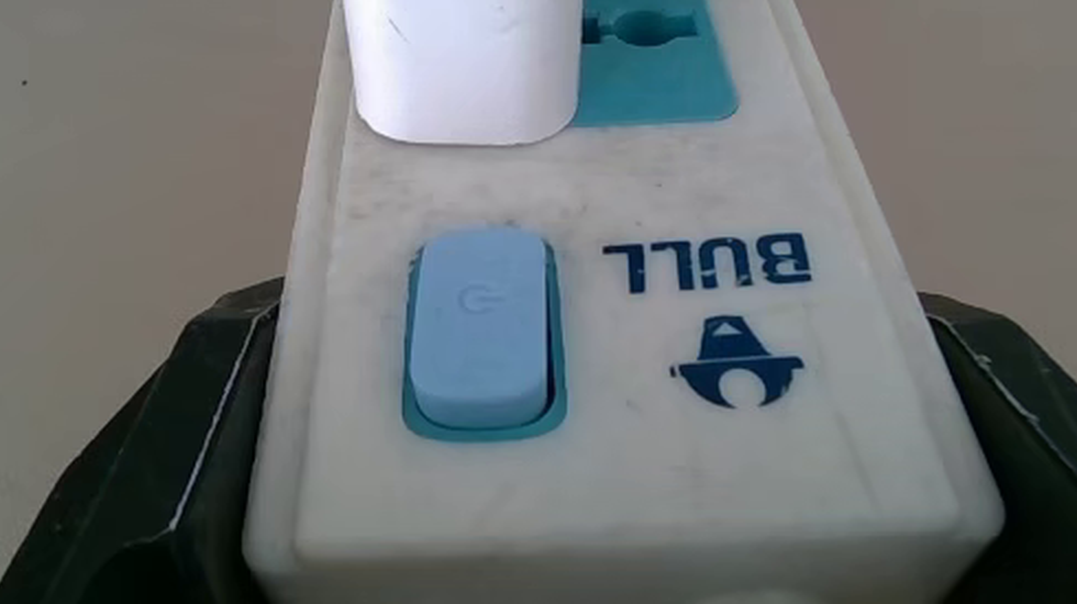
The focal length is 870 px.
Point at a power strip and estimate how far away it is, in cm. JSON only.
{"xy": [763, 466], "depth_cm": 6.4}
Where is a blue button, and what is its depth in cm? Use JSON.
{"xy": [480, 350], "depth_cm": 6.7}
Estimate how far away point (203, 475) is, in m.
0.062
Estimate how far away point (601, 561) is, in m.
0.062
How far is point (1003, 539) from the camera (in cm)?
6.6
